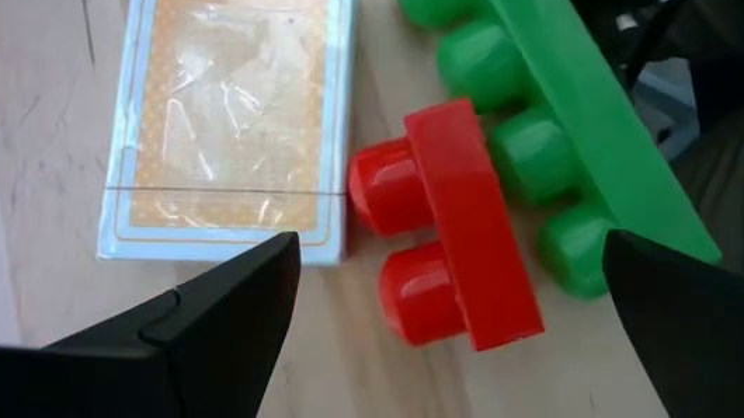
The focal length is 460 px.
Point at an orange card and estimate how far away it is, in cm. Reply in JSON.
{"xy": [228, 103], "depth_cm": 13.0}
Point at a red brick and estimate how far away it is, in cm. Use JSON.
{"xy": [444, 229], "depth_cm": 11.6}
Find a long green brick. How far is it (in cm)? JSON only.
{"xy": [558, 90], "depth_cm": 12.4}
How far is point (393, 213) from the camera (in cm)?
12.5
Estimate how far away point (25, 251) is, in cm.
13.9
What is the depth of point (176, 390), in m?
0.060
